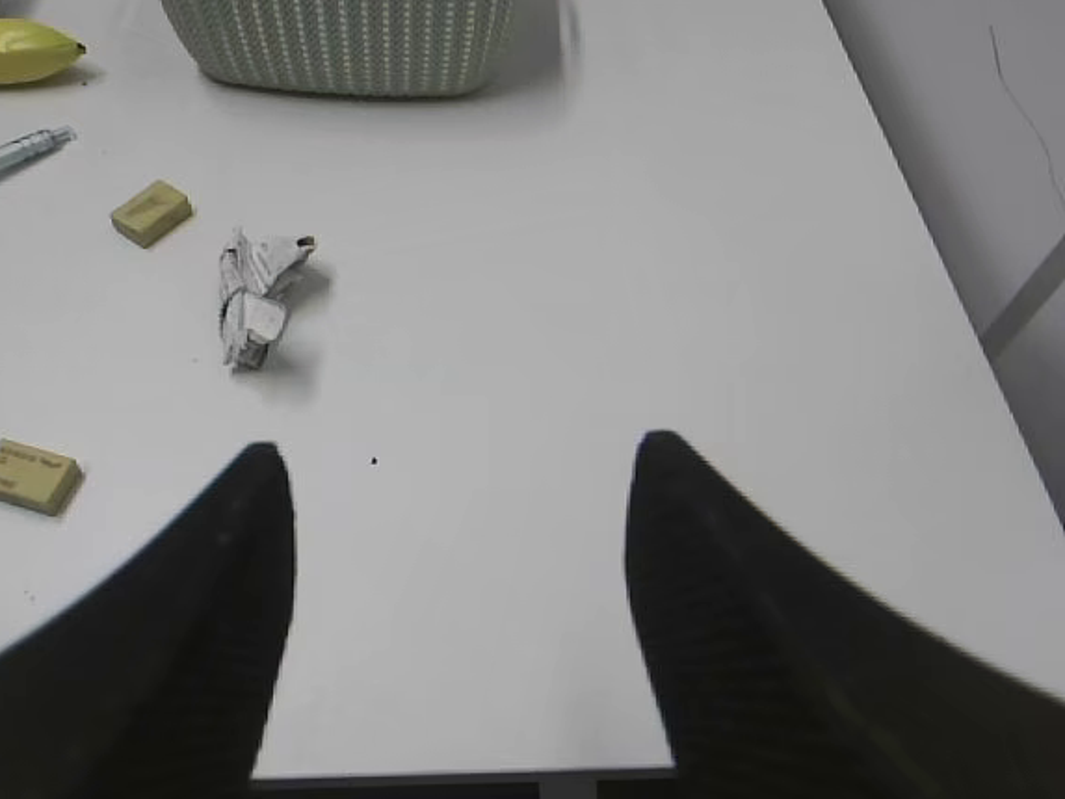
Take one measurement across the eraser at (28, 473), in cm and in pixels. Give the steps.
Actual size: about 2.2 cm
Edge pixels: (20, 504), (36, 449)
Size in pixels = sqrt((36 - 20)^2 + (504 - 449)^2) = 57 px
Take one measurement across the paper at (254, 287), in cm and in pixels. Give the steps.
Actual size: about 6.2 cm
Edge pixels: (226, 362), (274, 237)
Size in pixels = sqrt((274 - 226)^2 + (362 - 237)^2) = 134 px
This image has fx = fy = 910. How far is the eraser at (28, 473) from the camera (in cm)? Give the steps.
Depth = focal length * actual size / size in pixels = 910 * 2.2 / 57 = 35.1 cm
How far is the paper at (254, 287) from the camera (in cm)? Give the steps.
Depth = focal length * actual size / size in pixels = 910 * 6.2 / 134 = 42.1 cm
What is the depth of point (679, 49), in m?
0.552
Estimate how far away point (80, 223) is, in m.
0.446
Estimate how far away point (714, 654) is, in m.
0.090
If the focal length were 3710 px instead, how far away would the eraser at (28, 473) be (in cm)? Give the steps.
Depth = focal length * actual size / size in pixels = 3710 * 2.2 / 57 = 143.2 cm
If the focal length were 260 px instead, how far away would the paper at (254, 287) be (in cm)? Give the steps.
Depth = focal length * actual size / size in pixels = 260 * 6.2 / 134 = 12.0 cm
